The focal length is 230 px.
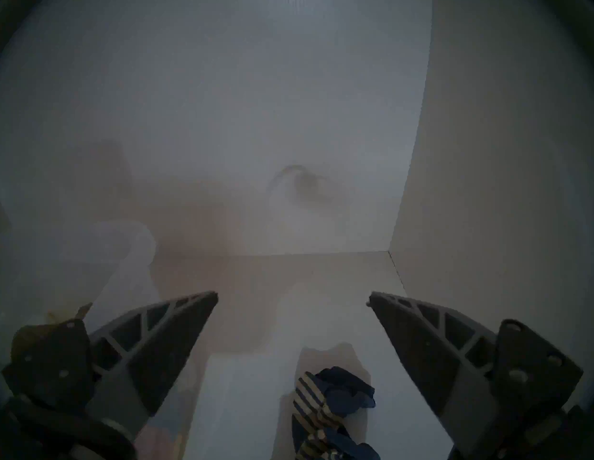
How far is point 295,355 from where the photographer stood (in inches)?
12.44

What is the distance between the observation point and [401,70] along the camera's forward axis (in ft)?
0.90

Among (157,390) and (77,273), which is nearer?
(157,390)

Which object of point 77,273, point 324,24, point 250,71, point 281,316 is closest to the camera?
point 77,273

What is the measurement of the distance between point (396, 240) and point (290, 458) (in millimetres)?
371

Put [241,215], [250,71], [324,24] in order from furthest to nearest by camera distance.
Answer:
[241,215] > [250,71] > [324,24]

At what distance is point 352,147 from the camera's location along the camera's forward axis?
344mm

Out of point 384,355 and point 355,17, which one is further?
point 384,355

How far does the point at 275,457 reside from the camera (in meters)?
0.22

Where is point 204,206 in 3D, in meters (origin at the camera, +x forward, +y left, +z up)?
(0.408, 0.166, 0.043)

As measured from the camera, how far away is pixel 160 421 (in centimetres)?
19.3

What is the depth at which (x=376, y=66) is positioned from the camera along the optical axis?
0.27 meters

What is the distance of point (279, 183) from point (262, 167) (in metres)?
0.04

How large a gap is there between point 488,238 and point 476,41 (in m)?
0.19

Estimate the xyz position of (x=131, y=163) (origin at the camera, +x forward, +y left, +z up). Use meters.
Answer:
(0.357, 0.277, 0.111)

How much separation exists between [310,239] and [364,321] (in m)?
0.18

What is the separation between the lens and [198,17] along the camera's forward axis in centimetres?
23.5

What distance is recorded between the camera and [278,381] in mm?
289

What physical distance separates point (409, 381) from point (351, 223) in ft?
0.87

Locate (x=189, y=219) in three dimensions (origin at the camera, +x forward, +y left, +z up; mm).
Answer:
(426, 201, 19)

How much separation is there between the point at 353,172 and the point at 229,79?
0.23m

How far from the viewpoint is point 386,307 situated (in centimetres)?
9.5

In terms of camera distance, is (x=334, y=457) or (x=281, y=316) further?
(x=281, y=316)
